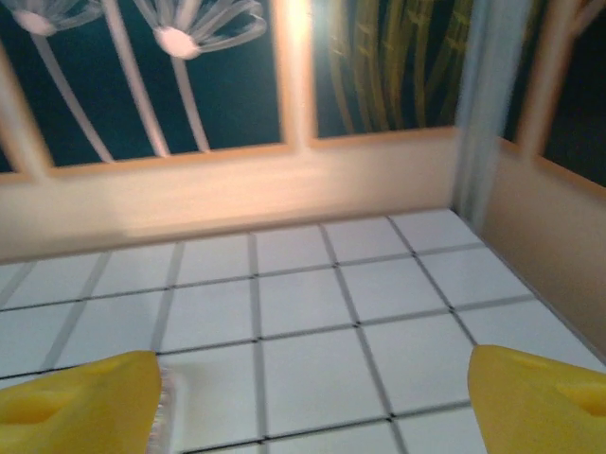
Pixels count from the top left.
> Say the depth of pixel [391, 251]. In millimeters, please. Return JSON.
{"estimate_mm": 477}
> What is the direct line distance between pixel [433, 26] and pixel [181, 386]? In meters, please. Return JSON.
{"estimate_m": 0.498}
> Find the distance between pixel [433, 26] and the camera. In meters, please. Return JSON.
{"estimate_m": 0.467}
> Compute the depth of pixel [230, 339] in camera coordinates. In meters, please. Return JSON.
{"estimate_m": 0.367}
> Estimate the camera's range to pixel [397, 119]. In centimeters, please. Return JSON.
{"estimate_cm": 52.1}
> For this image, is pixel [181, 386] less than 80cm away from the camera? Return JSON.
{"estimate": true}
